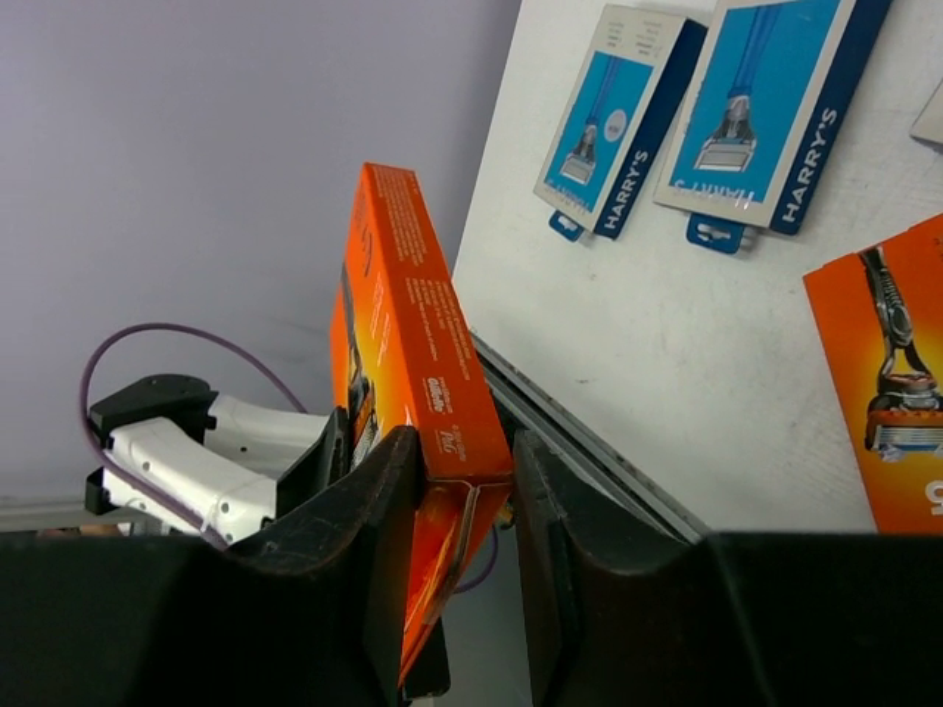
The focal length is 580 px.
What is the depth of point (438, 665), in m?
0.247
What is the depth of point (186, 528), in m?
0.442
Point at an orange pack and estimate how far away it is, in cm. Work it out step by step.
Position in the image: (875, 298)
Opposite edges: (873, 248), (873, 511)
Size in pixels = 511 − 248 = 263 px
Real size ≈ 15.6 cm
Distance = focal length × real size ÷ size in pixels = 580 × 15.6 ÷ 263 = 34.4 cm
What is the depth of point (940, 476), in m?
0.310
